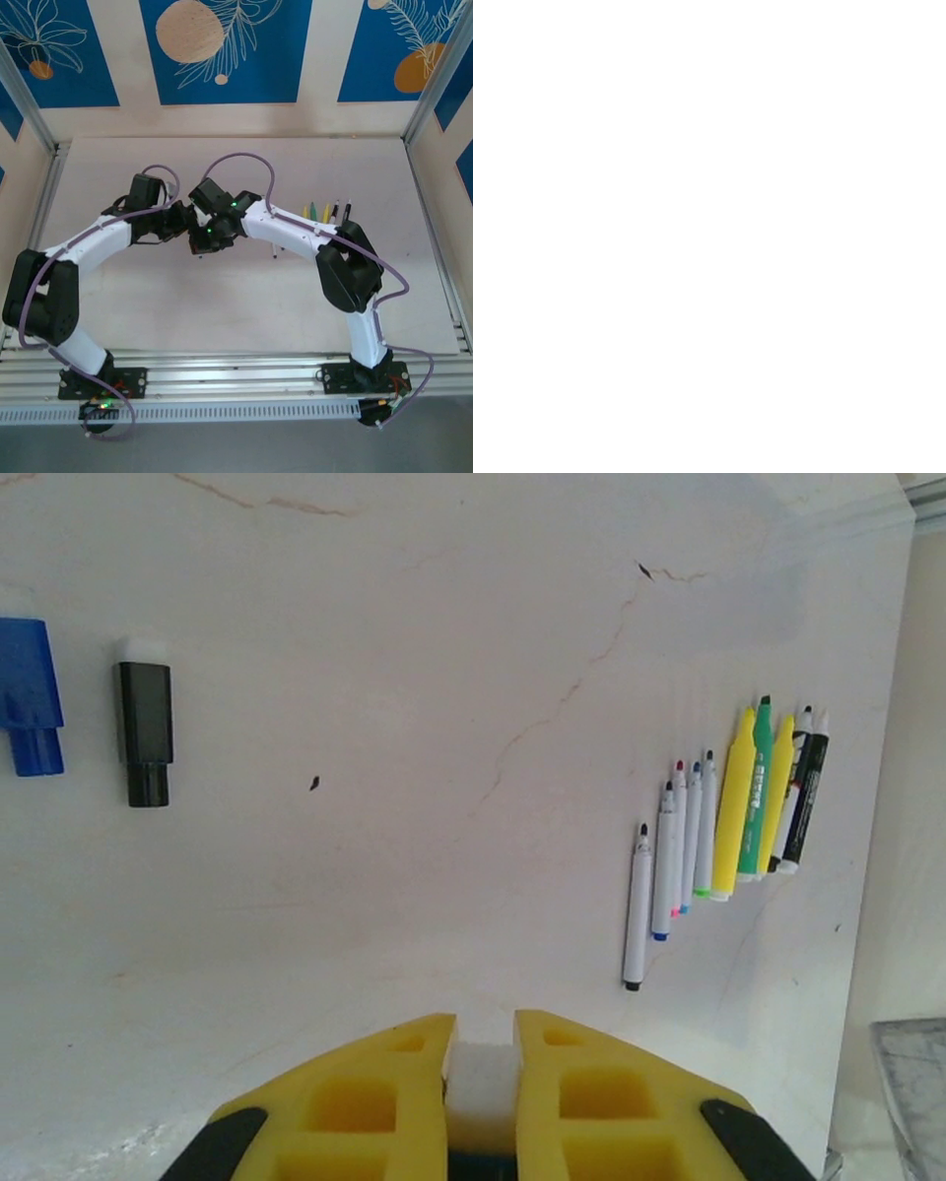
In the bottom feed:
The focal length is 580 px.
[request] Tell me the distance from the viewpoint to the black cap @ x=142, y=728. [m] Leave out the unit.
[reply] 0.138
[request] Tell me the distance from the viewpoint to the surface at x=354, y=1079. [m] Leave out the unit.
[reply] 0.071
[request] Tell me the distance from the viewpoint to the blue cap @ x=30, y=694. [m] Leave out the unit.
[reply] 0.122
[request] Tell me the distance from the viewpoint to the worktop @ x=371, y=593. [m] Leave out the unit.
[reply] 0.188
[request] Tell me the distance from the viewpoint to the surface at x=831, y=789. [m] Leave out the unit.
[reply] 0.506
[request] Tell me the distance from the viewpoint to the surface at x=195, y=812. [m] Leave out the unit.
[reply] 0.158
